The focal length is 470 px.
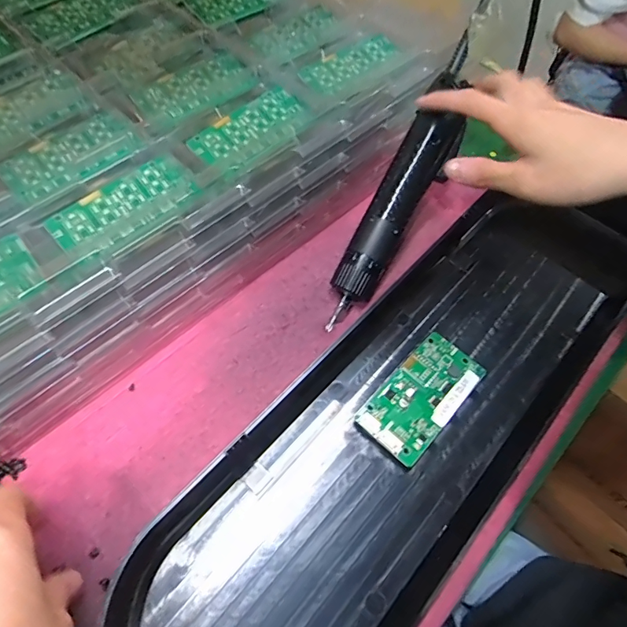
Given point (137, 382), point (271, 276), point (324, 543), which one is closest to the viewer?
point (324, 543)

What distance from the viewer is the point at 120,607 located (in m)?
0.268

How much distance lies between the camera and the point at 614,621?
0.399 meters

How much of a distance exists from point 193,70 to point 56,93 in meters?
0.110

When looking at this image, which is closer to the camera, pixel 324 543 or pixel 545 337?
pixel 324 543

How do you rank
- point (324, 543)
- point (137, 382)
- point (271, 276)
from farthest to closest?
1. point (271, 276)
2. point (137, 382)
3. point (324, 543)

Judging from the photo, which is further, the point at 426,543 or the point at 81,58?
the point at 81,58

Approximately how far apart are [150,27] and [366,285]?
1.008 ft

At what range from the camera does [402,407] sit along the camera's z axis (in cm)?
32.7

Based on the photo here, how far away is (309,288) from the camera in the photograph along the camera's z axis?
1.273 ft

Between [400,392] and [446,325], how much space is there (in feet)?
0.241

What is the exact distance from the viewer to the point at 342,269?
1.207 feet

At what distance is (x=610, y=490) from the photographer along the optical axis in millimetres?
736

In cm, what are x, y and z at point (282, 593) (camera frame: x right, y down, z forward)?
(-1.8, 16.2, 27.9)

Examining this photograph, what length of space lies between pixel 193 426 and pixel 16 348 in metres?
0.118

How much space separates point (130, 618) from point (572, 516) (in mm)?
855

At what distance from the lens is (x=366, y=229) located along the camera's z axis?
366 millimetres

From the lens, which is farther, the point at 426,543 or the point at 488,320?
the point at 488,320

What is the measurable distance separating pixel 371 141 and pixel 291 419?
0.797 ft

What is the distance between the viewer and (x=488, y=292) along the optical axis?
382 mm

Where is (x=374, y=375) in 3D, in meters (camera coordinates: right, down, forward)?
(0.044, 0.045, 0.343)

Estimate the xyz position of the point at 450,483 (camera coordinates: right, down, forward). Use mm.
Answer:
(90, 111, 312)

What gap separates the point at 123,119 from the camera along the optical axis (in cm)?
35.6
